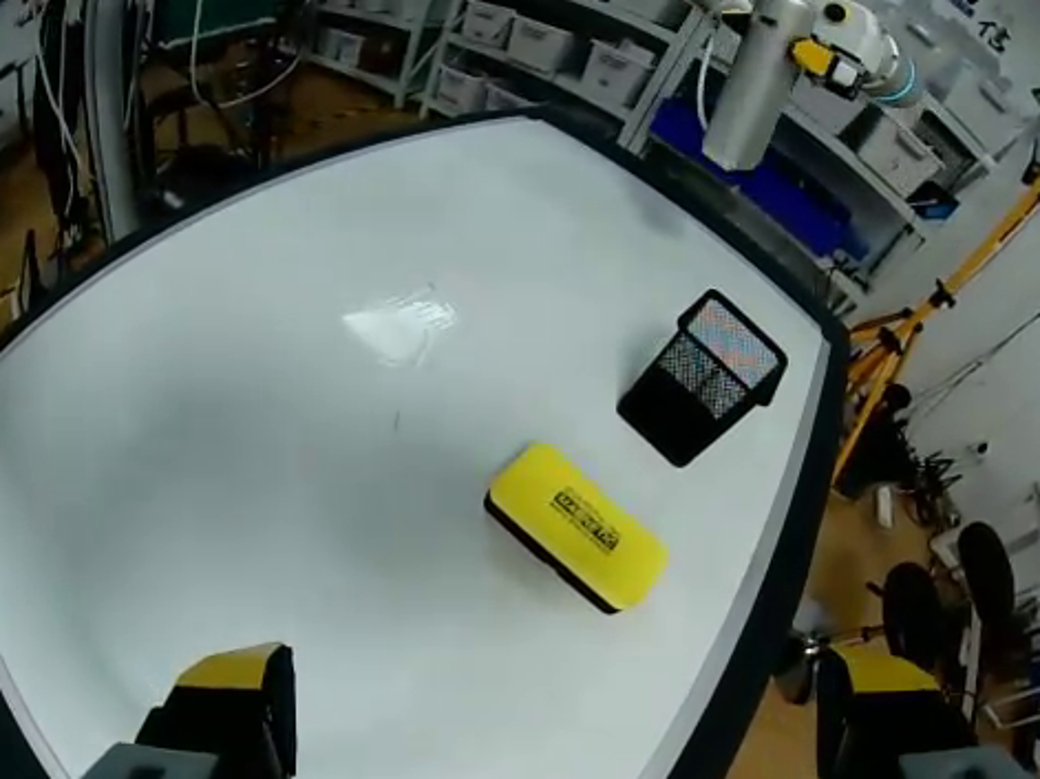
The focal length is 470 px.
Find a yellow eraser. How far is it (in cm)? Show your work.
Location: (548, 504)
Endpoints: (507, 467), (648, 591)
Apparent size = sqrt((648 - 507)**2 + (591 - 467)**2) = 188 px
True size ~ 11.0 cm
Distance = focal length * true size / apparent size = 470 * 11.0 / 188 = 27.5 cm
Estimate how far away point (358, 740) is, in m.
0.189
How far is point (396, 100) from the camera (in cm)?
198.1
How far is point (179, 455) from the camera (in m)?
0.217
